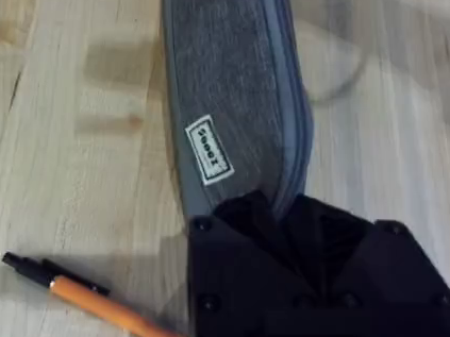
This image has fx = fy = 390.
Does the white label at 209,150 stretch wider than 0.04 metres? Nope
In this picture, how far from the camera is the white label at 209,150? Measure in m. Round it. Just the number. 0.22
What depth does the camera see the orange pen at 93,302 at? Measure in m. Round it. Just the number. 0.22
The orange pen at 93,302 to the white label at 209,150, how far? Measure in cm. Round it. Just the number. 11
